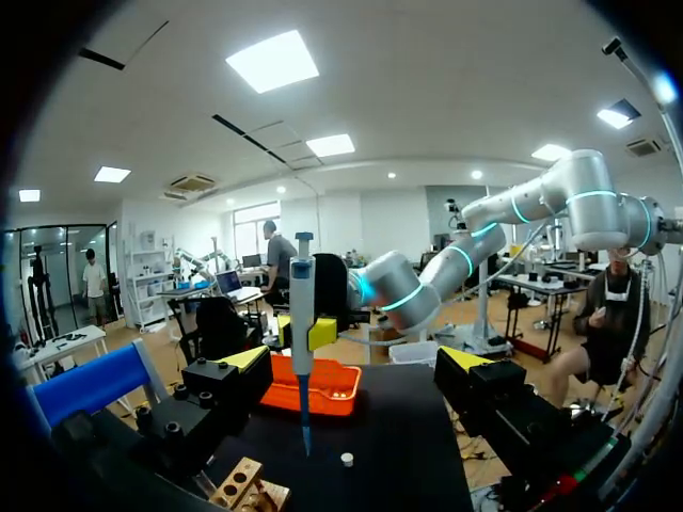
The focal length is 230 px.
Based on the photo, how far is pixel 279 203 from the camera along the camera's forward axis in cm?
556.9

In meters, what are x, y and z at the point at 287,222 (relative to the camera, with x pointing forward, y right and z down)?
(5.507, -1.631, -1.119)

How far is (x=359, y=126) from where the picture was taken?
2432 mm

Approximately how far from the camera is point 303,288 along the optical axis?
0.679 feet

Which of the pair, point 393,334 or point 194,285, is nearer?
point 393,334

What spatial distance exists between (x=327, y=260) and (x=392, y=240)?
16.529 ft

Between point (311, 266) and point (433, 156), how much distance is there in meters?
4.030

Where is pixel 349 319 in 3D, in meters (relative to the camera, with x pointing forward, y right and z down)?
(0.302, -0.003, 0.072)

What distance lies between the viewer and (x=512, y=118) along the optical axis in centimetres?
179.7

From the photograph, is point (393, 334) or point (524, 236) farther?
point (524, 236)

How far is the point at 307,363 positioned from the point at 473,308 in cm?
383.4

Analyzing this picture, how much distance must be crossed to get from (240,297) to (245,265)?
13.410ft

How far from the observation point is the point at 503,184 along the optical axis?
446.8 centimetres

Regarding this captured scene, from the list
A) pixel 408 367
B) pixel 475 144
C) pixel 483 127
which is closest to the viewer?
pixel 408 367

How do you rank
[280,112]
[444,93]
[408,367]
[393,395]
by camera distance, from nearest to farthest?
[393,395] → [408,367] → [444,93] → [280,112]

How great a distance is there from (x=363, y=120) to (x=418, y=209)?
10.643 ft

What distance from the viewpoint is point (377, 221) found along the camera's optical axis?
5226 mm

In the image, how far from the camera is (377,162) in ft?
11.623

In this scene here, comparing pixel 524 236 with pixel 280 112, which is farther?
pixel 524 236

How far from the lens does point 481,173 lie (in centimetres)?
388.3

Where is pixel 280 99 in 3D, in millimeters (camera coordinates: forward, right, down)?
(1667, -694, -1611)

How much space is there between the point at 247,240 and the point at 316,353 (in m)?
4.563

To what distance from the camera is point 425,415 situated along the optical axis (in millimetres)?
429
